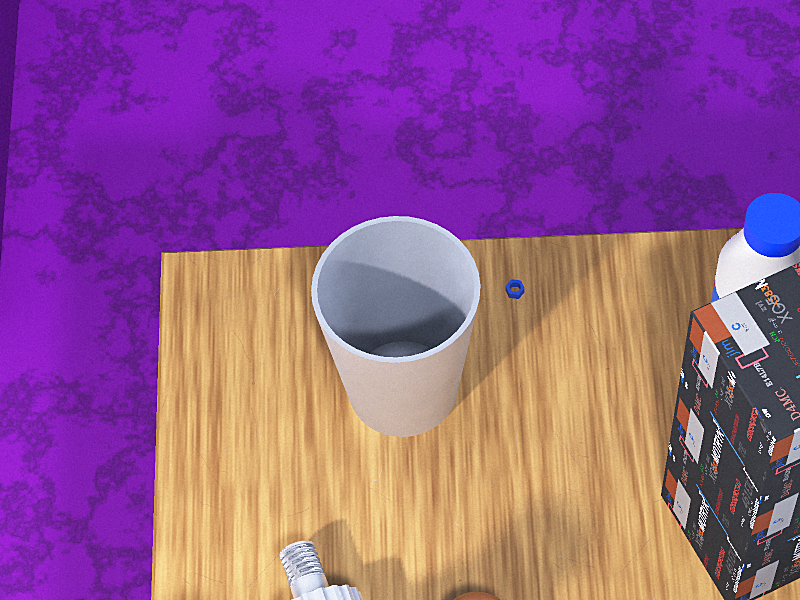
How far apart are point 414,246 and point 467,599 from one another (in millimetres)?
188

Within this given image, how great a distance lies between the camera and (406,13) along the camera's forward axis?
249.8 cm

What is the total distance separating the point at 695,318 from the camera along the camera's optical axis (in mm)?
1015

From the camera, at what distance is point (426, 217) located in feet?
7.750

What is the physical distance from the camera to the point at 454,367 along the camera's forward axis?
1156 mm

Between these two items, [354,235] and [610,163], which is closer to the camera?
[354,235]

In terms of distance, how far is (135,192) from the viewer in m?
2.391

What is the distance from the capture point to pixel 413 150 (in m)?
2.406

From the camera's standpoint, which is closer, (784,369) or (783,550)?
(784,369)

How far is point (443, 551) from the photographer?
118.1cm

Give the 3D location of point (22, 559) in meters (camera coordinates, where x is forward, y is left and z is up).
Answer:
(2.181, 0.374, -0.257)

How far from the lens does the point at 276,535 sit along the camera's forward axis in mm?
1189

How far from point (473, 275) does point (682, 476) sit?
150 millimetres

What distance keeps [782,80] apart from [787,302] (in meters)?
1.459

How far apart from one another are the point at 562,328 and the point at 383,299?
110 millimetres

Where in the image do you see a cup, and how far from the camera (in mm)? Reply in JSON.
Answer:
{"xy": [398, 313], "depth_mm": 1220}

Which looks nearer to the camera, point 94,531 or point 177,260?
point 177,260

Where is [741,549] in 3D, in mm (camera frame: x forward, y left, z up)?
(1096, -170, -124)
